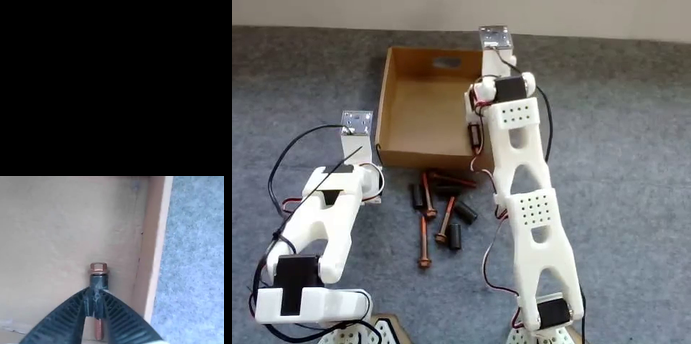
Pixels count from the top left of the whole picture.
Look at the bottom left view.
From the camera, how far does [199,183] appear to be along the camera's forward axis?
18.1cm

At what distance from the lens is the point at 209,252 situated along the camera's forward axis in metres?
0.180

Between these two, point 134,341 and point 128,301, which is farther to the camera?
point 128,301

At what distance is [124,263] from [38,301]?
0.099 meters

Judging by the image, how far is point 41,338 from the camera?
0.270 ft

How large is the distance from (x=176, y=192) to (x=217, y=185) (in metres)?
0.041

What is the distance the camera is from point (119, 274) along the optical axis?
0.619ft

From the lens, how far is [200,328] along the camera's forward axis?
180 mm

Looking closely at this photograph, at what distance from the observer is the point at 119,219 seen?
0.191 metres

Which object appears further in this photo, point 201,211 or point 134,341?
point 201,211

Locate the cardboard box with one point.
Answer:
(155, 244)

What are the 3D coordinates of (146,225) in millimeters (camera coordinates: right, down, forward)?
(33, -33, 172)

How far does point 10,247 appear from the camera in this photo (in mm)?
200

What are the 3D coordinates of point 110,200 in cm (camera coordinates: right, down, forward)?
(-0.2, -6.3, 19.3)

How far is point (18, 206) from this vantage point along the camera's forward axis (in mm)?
201

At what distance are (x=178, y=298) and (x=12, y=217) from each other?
195mm

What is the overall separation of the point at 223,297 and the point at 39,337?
0.173 meters

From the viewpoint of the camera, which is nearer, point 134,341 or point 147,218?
point 134,341
